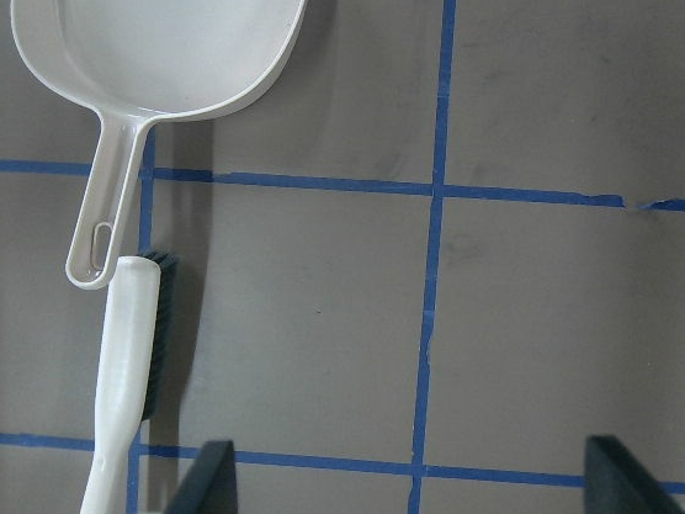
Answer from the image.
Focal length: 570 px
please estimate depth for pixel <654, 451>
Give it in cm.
~47.4 centimetres

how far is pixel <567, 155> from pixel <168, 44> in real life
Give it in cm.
~34.4 centimetres

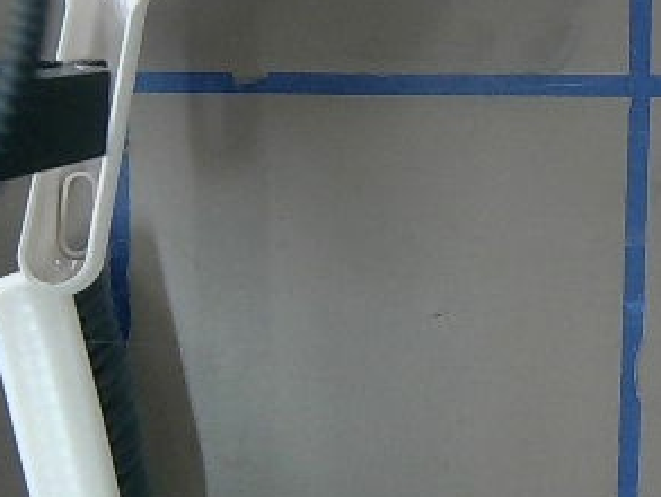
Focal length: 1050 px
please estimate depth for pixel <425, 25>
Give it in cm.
~47.9 centimetres

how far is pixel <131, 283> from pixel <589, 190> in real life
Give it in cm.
~22.2 centimetres

